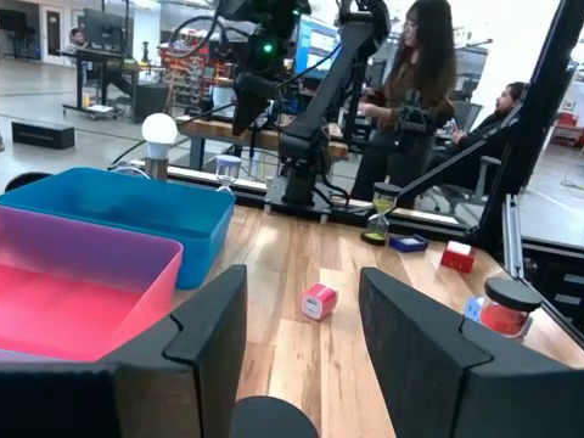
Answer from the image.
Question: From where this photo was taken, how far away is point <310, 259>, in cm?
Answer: 60.3 cm

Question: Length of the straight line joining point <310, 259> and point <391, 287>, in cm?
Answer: 51.4 cm

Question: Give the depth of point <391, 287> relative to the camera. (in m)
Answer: 0.091 m

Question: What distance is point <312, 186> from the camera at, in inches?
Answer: 30.5 in

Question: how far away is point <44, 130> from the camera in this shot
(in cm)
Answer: 344.6 cm

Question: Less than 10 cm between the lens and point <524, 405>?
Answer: Yes

